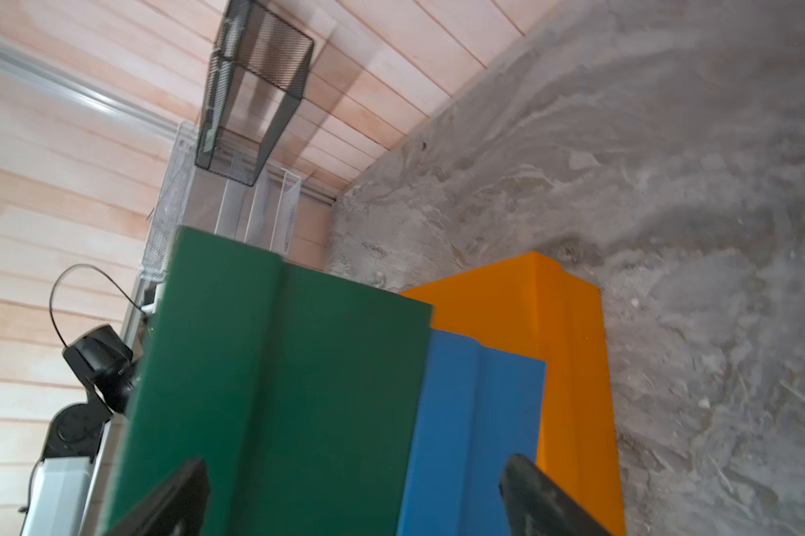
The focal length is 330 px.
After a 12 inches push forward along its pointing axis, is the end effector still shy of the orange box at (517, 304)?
No
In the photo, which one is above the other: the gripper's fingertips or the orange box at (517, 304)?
The orange box at (517, 304)
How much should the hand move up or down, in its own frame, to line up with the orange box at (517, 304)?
Down by 1.8 inches
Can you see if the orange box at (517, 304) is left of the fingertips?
No
